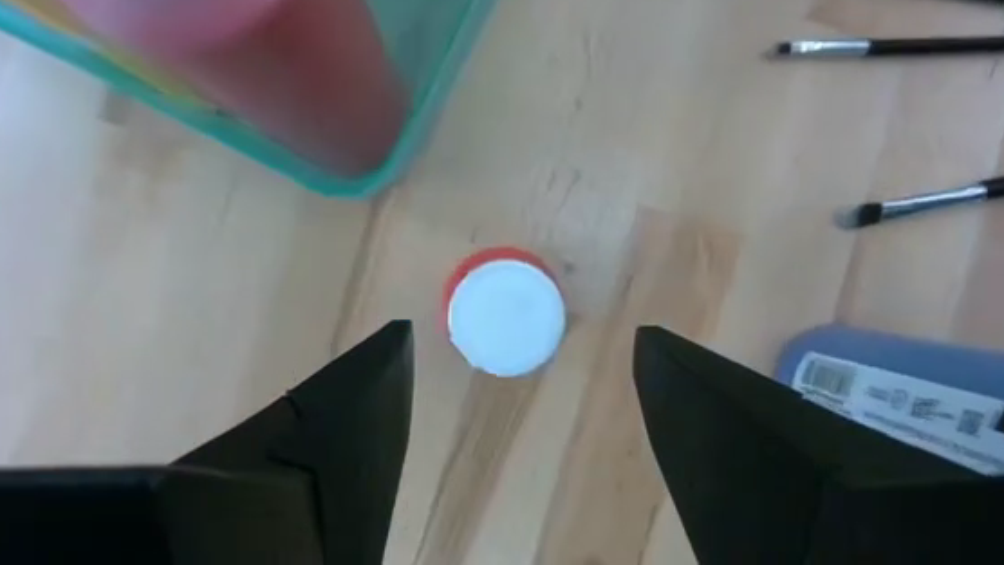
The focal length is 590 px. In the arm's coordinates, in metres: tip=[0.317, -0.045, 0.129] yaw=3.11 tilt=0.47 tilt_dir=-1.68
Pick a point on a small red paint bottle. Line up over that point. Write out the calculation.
Small red paint bottle: at (506, 313)
Spot straight below the gripper: (514, 341)
Error right in the image ~ -0.001 m
Error up in the image ~ 0.007 m
Image right, in the arm's axes = (cos(yaw), sin(yaw)) = (cos(3.11), sin(3.11)) = (-1.000, 0.032)
Image up, in the arm's axes = (-sin(yaw), cos(yaw)) = (-0.032, -1.000)
Move = error right * image right + error up * image up = -0.001 * (-1.000, 0.032) + 0.007 * (-0.032, -1.000) = (0.001, -0.007) m
Goal = tip + move = (0.317, -0.045) + (0.001, -0.007) = (0.318, -0.052) m
Length of the move = sqrt(0.001**2 + (-0.007)**2) = 0.007 m
Lined up to begin with (within 0.02 m)? 0.007 < 0.02, so yes
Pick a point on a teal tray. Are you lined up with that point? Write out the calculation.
Teal tray: at (430, 87)
Spot straight below the gripper: (514, 341)
Error right in the image ~ -0.023 m
Error up in the image ~ 0.097 m
Image right, in the arm's axes = (cos(yaw), sin(yaw)) = (cos(3.11), sin(3.11)) = (-1.000, 0.032)
Image up, in the arm's axes = (-sin(yaw), cos(yaw)) = (-0.032, -1.000)
Move = error right * image right + error up * image up = -0.023 * (-1.000, 0.032) + 0.097 * (-0.032, -1.000) = (0.020, -0.098) m
Goal = tip + move = (0.317, -0.045) + (0.020, -0.098) = (0.337, -0.143) m
Length of the move = sqrt(0.020**2 + (-0.098)**2) = 0.100 m
Lined up (within 0.02 m)? 0.100 >= 0.02, so no
